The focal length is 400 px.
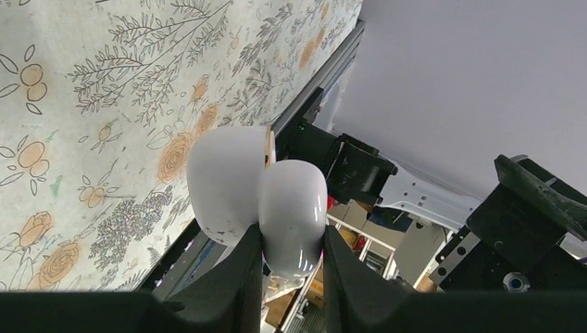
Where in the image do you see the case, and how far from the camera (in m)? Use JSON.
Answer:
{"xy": [259, 198], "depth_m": 0.130}

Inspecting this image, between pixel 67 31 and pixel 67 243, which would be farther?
pixel 67 243

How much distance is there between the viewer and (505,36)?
660 mm

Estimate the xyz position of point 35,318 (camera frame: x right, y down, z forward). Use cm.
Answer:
(-2.1, 1.3, 3.3)

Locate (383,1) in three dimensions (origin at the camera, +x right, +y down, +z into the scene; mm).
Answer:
(163, -297, 721)

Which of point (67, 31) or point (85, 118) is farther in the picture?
point (85, 118)

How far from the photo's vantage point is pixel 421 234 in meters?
1.23

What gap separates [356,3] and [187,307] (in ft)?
2.06

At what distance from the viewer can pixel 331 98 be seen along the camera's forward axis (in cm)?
81.1

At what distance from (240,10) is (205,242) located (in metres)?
0.27

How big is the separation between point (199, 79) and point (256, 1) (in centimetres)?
8.1

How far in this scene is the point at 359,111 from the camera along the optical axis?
91.1 centimetres

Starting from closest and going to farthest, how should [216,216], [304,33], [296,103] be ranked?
1. [216,216]
2. [304,33]
3. [296,103]

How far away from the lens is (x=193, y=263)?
0.45 m

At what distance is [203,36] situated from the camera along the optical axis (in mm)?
261

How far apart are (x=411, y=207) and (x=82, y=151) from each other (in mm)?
448

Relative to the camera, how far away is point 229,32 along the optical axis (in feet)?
0.95

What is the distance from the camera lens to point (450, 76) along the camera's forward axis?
0.75 m
